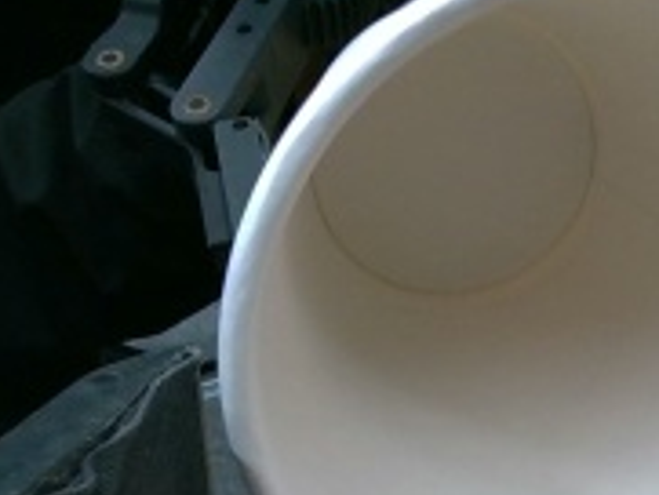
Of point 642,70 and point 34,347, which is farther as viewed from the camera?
point 34,347

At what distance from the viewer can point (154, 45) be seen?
166 millimetres

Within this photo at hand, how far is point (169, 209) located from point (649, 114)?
246 millimetres

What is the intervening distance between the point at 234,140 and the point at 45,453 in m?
0.082

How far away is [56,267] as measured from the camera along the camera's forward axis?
1.226 feet

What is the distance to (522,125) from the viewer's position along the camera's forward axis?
138mm

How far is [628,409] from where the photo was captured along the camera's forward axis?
121 mm

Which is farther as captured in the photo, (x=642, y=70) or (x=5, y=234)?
(x=5, y=234)

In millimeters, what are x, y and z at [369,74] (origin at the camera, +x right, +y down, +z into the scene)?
(4, -15, 71)

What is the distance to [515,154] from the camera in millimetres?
141

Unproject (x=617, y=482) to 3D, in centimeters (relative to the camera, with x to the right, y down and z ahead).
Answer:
(4.4, 3.6, 11.3)

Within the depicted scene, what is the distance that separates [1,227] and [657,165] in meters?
0.313

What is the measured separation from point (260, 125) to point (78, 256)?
237 millimetres

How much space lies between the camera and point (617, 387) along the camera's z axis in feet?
0.410

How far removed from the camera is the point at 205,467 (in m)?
0.085

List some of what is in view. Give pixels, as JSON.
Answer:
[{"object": "cup", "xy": [591, 285]}]

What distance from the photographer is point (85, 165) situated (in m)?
0.338
